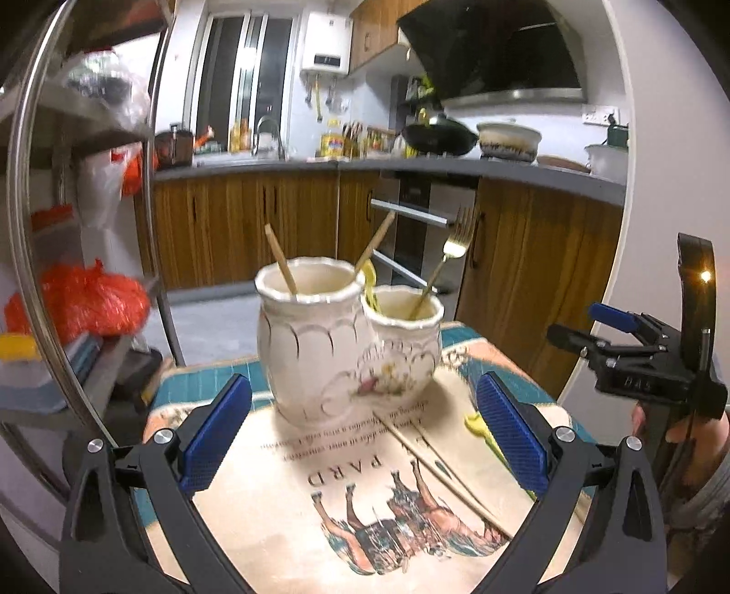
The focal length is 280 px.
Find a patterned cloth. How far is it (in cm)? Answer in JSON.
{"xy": [283, 494], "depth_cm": 16.8}
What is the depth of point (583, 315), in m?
0.430
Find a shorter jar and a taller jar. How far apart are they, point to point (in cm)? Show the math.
Shorter jar: at (406, 347), depth ≈ 23.1 cm
Taller jar: at (310, 347), depth ≈ 18.8 cm
Gap in the image plane ≈ 7.3 cm
Depth gap = 23.1 - 18.8 = 4.3 cm
Distance = √(gap in the image plane² + depth gap²) = √(7.3² + 4.3²) = 8.5 cm
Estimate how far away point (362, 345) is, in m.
0.212
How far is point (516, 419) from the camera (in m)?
0.078
